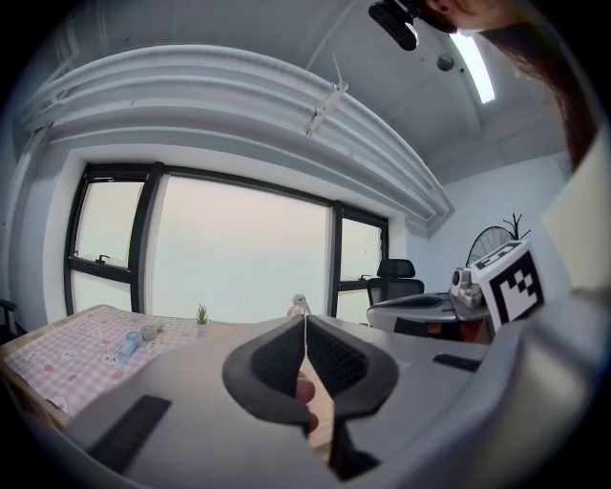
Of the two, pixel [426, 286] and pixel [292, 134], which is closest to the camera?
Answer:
Pixel [292, 134] is closer to the camera.
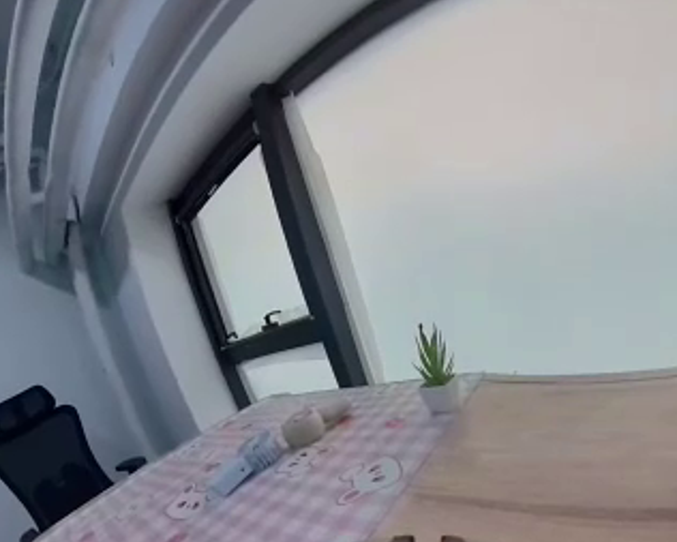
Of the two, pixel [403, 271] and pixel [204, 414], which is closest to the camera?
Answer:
Pixel [403, 271] is closer to the camera.
